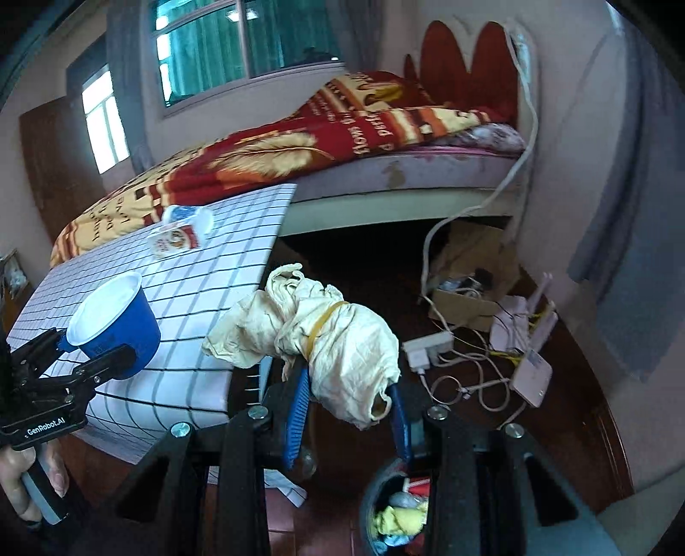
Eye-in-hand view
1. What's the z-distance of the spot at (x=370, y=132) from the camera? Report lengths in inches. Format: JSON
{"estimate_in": 22.1}
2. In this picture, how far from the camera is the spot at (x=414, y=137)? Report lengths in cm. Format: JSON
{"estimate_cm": 56.4}
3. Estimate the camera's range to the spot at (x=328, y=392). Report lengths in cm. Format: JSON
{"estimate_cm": 9.6}
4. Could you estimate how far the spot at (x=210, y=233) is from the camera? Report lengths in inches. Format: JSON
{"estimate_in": 16.9}
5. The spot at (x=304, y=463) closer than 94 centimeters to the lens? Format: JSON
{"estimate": true}
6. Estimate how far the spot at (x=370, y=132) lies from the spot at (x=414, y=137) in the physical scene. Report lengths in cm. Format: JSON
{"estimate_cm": 11.3}
